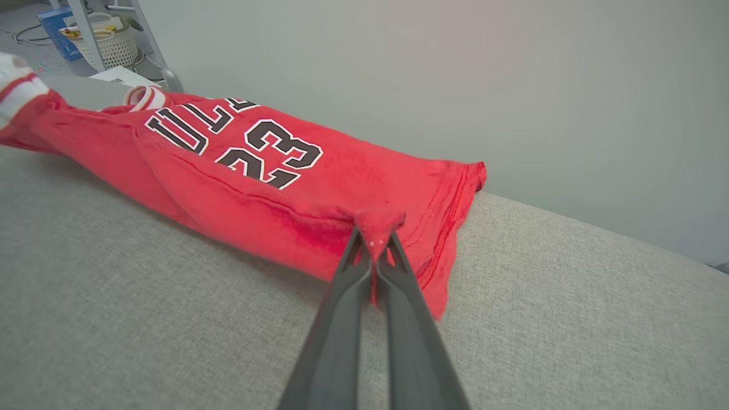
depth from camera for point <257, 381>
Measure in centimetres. 15.7 centimetres.
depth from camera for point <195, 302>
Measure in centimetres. 18.3 centimetres.
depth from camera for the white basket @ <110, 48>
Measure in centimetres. 115.9 centimetres.
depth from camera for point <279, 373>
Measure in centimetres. 16.0 centimetres.
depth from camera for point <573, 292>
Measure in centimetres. 21.2 centimetres.
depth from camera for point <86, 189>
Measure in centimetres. 24.2 centimetres.
